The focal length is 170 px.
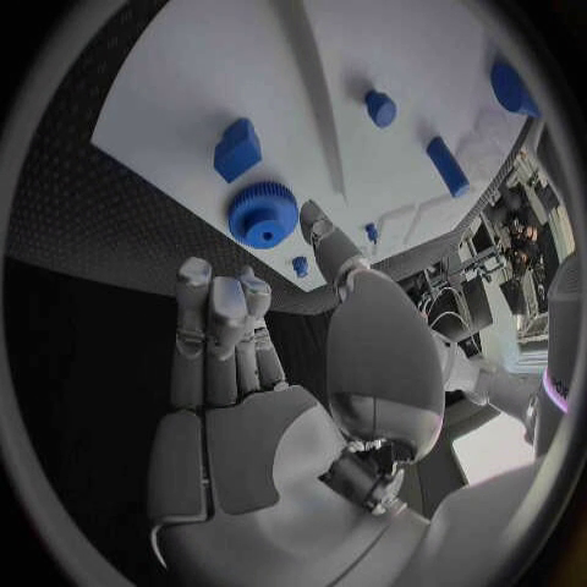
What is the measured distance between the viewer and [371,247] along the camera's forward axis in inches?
9.93

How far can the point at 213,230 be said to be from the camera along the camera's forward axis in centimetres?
14.5

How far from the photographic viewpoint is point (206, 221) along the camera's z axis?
0.437 feet

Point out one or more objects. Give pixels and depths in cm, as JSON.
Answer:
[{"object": "blue block", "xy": [237, 147], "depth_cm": 6.0}, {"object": "gear", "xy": [263, 214], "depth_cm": 11.7}]

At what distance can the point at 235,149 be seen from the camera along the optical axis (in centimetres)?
6.1

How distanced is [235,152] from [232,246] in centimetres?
12.1

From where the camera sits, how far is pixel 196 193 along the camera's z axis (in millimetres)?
101

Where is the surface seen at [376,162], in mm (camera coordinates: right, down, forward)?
(65, -78, 98)

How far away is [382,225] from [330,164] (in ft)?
0.391

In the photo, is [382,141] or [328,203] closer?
[382,141]

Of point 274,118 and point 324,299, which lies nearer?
point 274,118

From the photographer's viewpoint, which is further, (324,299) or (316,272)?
(324,299)

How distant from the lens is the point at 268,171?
10.4 centimetres

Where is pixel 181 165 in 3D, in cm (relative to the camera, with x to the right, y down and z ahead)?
(-6.7, -6.4, 7.8)

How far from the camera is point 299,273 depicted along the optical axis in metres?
0.227

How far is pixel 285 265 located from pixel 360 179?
15.1 cm

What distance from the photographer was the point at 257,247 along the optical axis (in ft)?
0.467

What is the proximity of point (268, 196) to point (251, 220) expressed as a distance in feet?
0.066
